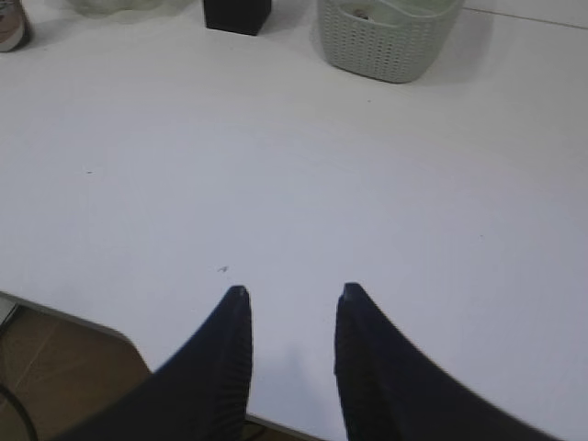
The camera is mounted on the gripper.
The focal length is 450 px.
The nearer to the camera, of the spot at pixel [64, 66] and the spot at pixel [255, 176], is the spot at pixel [255, 176].
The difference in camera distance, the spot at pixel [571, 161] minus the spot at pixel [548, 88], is -7.3 cm.
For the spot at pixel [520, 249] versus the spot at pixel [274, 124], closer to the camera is the spot at pixel [520, 249].
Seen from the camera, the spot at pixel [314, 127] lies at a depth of 48.3 cm.
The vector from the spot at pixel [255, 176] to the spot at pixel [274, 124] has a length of 7.7 cm.
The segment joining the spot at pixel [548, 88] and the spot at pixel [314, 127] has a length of 28.0 cm.
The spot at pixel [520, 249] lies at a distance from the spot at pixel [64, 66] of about 53.5 cm.
